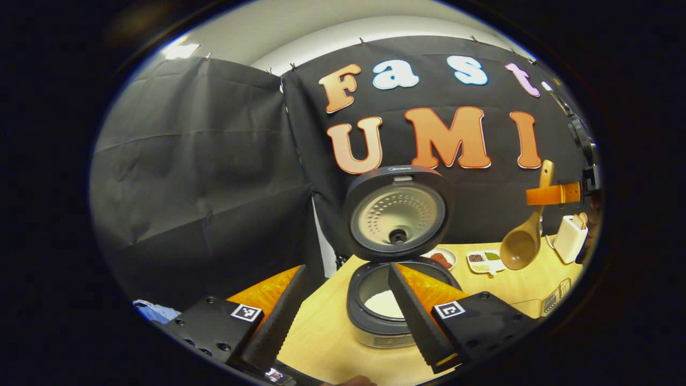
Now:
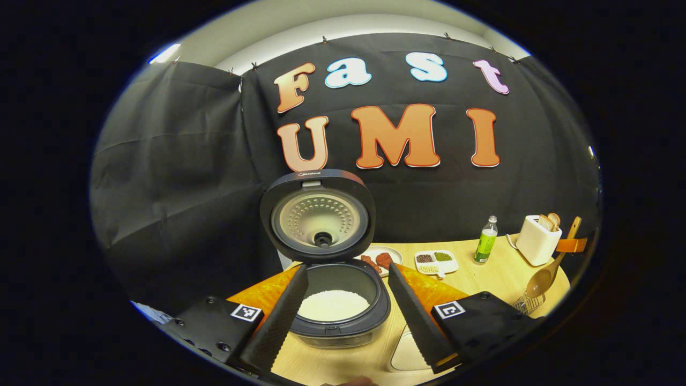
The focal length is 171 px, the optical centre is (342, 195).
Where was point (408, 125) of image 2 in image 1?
[460, 127]
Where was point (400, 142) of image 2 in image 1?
[453, 143]
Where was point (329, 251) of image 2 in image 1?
[399, 249]
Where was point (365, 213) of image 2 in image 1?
[443, 209]
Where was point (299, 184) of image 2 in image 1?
[390, 179]
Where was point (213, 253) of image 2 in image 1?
[258, 253]
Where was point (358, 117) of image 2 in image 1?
[412, 118]
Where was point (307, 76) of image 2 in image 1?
[353, 77]
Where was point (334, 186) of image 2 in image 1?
[423, 181]
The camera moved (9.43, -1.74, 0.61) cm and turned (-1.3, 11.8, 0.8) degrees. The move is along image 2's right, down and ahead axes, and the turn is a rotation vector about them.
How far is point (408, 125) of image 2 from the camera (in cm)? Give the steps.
Match in image 1: (460, 127)
Lens distortion: too large to triangulate
Depth by eye ≈ 59.5 cm
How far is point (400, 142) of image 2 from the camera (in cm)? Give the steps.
Match in image 1: (453, 143)
Lens distortion: too large to triangulate
Depth by eye ≈ 62.8 cm
